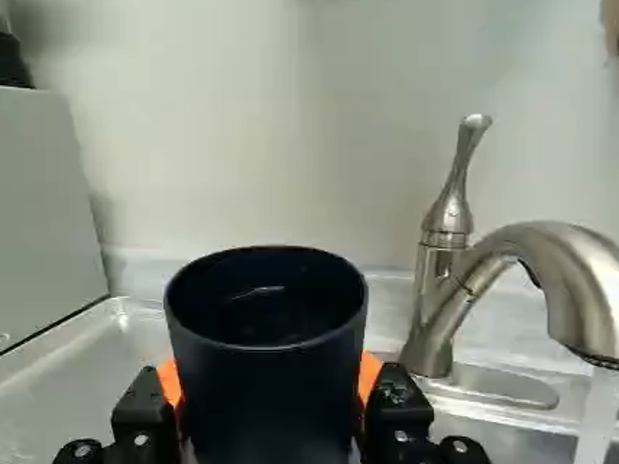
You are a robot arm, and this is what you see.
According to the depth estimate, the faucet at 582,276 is 0.18 meters from the camera.
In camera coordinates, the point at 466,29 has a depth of 0.43 meters.
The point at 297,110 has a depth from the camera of 0.48 meters.
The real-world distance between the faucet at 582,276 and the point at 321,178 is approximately 0.34 meters.
